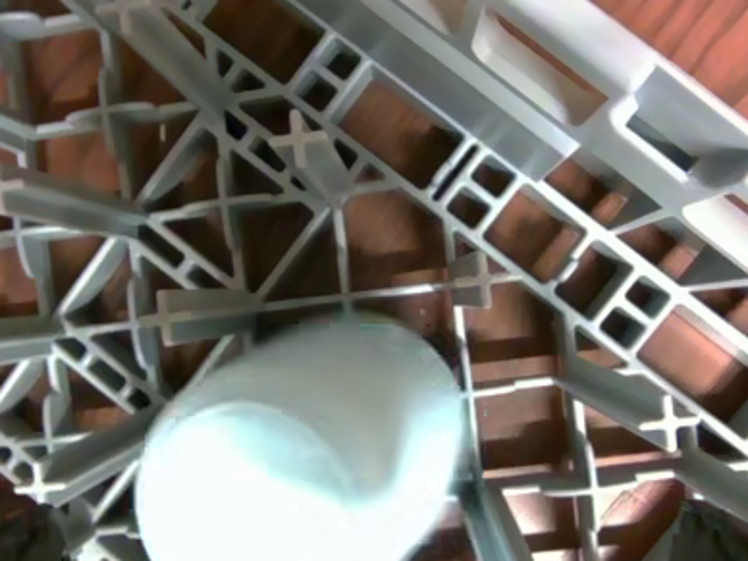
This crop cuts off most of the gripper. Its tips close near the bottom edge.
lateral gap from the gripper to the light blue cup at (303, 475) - Left by 0.4 inches.
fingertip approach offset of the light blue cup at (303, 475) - 1.1 inches.
